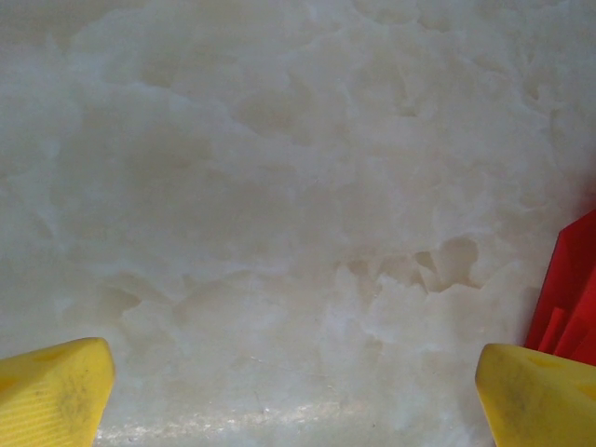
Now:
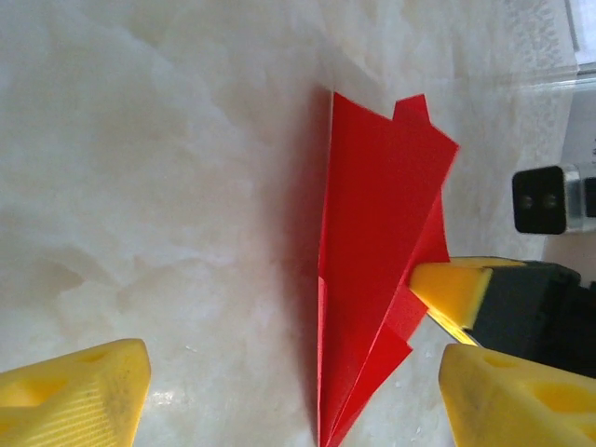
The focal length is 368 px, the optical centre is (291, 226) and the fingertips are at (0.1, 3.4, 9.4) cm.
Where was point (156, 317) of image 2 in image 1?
[215, 328]
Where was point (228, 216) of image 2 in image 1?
[273, 226]
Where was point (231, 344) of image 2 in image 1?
[302, 353]
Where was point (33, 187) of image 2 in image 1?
[87, 228]
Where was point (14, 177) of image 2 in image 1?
[72, 222]
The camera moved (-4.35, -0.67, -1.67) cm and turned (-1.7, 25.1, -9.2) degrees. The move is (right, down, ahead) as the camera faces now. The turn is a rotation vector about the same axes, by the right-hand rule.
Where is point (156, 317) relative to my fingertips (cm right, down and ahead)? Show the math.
Match in image 1: (215, 328)
Lens distortion: small
Corrected for the turn = (215, 328) rotated by (1.7, -25.1, 9.2) degrees = (-2, 307)
Shift in x = -2 - 156 = -158 px
Pixels from centre = -2 - 291 = -293 px
Depth = (focal length * move right - pixels from centre * move ahead) / shift = (368 * (-4.35) - (-293) * (-1.67)) / (-158) = (-1600.8 - 489.31) / (-158) = -2090.11 / (-158) = 13.2 cm
Right of the camera = (x - centre x) * depth / focal length = (156 - 291) * 13.2 / 368 = -4.8 cm
Down from the camera = (y - centre y) * depth / focal length = (317 - 226) * 13.2 / 368 = 3.3 cm
From the fingertips = (right, down, depth) - fingertips = (-4.8, 3.3, 13.2) - (0.1, 3.4, 9.4) = (-4.9, -0.1, 3.8) cm
Between the fingers? no
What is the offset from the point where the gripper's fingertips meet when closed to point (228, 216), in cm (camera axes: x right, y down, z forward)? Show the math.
Match in image 1: (273, 226)
Lens distortion: small
Corrected for the turn = (273, 226) rotated by (1.7, -25.1, 9.2) degrees = (98, 197)
Shift in x = 98 - 228 = -130 px
Pixels from centre = 98 - 291 = -193 px
Depth = (focal length * move right - pixels from centre * move ahead) / shift = (368 * (-4.35) - (-193) * (-1.67)) / (-130) = (-1600.8 - 322.31) / (-130) = -1923.11 / (-130) = 14.8 cm
Right of the camera = (x - centre x) * depth / focal length = (228 - 291) * 14.8 / 368 = -2.5 cm
Down from the camera = (y - centre y) * depth / focal length = (216 - 226) * 14.8 / 368 = -0.4 cm
From the fingertips = (right, down, depth) - fingertips = (-2.5, -0.4, 14.8) - (0.1, 3.4, 9.4) = (-2.6, -3.8, 5.4) cm
Between the fingers? no
